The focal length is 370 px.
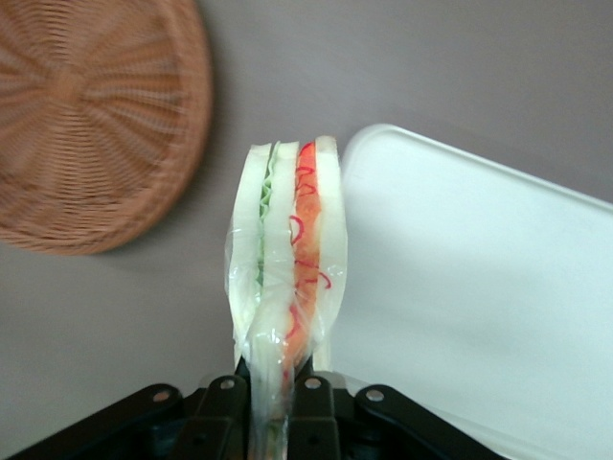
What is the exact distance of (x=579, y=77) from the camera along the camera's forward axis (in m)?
0.307

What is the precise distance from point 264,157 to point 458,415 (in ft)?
1.125

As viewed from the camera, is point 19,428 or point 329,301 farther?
point 19,428

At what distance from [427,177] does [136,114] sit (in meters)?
0.270

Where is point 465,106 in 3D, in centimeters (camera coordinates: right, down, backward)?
(13.6, -11.1, -32.1)

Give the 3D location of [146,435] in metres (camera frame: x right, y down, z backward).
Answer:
(-0.044, 0.054, -0.100)

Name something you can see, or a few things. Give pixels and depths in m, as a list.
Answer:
- cream tray [460,287]: 0.353 m
- reddish-brown basket [85,115]: 0.341 m

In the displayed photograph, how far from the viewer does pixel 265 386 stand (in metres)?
0.127

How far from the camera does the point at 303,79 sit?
32.9 centimetres

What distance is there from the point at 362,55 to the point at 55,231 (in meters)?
0.321

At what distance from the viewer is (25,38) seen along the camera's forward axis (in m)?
0.333

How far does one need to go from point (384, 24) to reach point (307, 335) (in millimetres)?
286

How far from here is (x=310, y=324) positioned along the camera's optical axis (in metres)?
0.140

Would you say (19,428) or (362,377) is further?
(19,428)

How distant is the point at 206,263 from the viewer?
0.374 meters

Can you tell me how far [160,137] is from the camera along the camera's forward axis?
0.336 m

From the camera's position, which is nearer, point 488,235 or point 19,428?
point 488,235

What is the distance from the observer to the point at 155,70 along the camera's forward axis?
32.5cm
